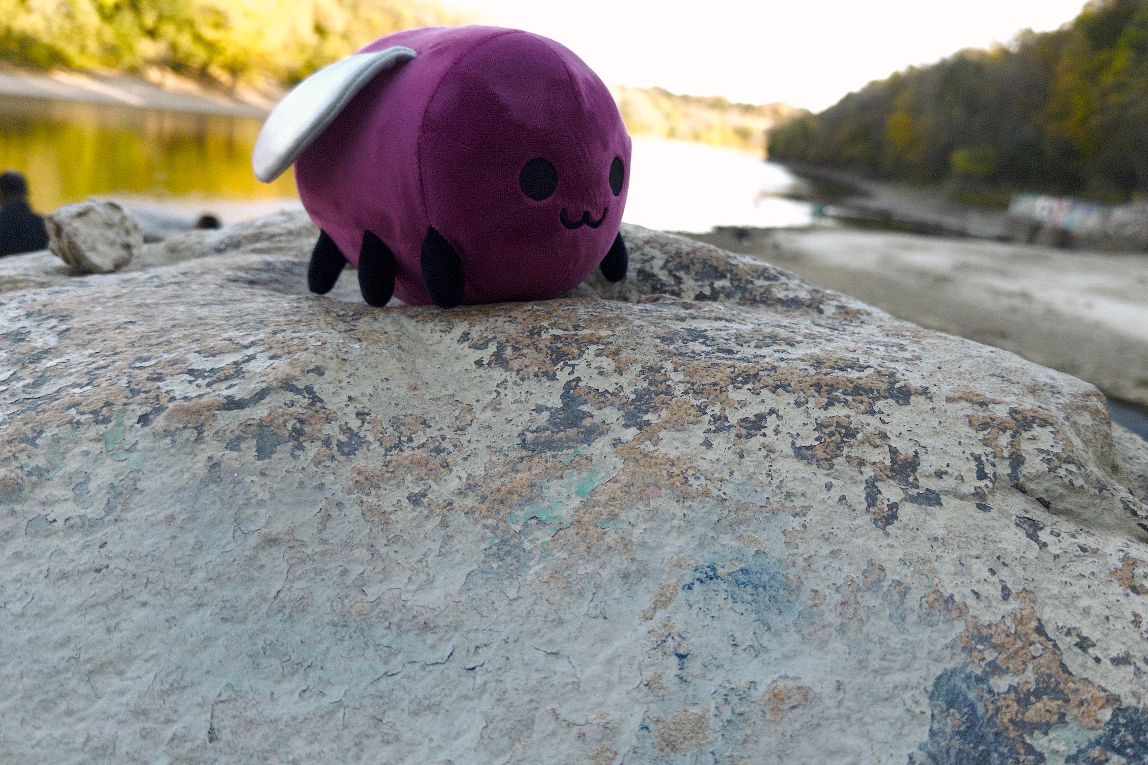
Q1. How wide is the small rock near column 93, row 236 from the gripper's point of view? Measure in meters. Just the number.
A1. 0.059

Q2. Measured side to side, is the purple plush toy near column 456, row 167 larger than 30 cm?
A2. no

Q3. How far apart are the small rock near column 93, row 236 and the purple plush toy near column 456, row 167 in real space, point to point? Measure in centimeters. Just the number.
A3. 31.6

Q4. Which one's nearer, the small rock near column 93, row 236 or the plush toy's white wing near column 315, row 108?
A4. plush toy's white wing

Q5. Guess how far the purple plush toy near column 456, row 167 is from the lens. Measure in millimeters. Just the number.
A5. 423

